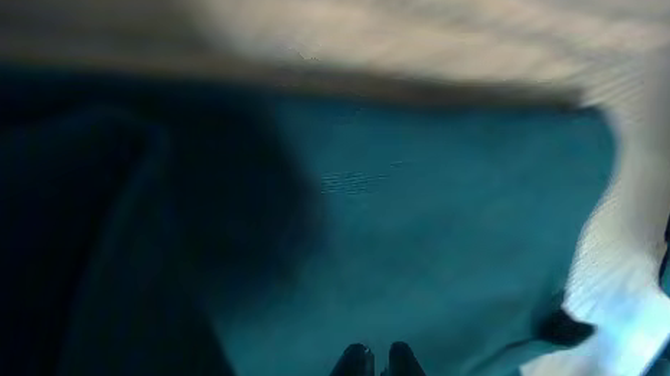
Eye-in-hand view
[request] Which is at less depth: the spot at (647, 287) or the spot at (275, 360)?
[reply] the spot at (275, 360)
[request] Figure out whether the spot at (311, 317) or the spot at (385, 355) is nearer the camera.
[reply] the spot at (311, 317)
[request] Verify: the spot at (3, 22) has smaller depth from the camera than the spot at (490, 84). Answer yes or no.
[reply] yes
